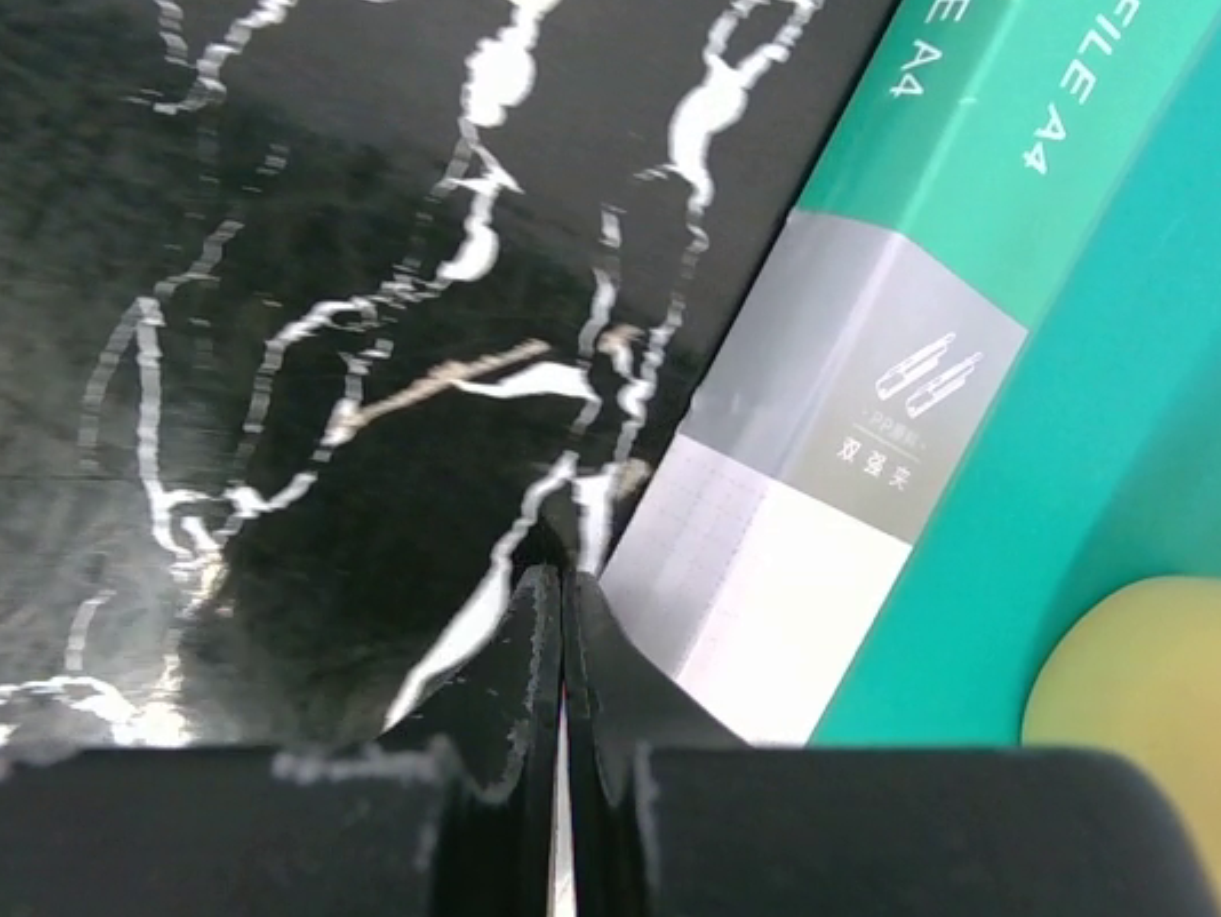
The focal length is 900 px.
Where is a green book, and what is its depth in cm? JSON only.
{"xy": [1043, 40], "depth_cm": 12.8}
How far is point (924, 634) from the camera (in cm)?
17.6
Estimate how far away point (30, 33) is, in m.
0.117
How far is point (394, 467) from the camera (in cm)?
14.2
